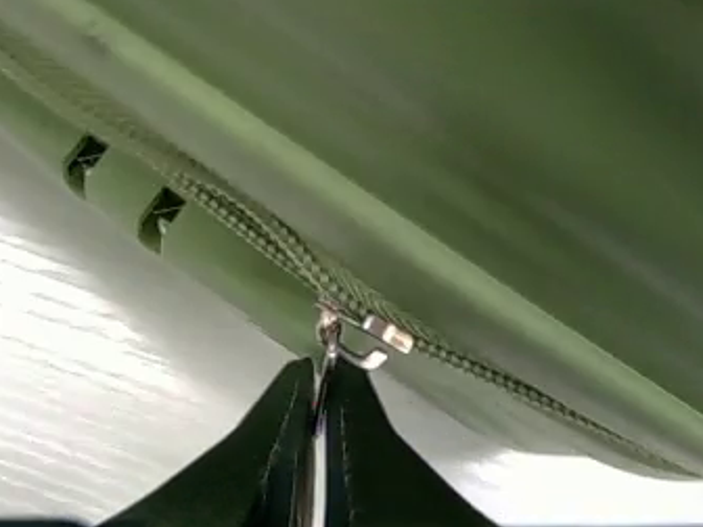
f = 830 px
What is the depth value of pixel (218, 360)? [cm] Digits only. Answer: 23
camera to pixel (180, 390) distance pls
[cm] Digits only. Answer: 22
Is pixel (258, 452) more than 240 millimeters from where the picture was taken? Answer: No
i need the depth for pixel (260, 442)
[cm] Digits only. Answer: 10
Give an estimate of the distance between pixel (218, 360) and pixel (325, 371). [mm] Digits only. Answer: 94
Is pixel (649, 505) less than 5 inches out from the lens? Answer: No
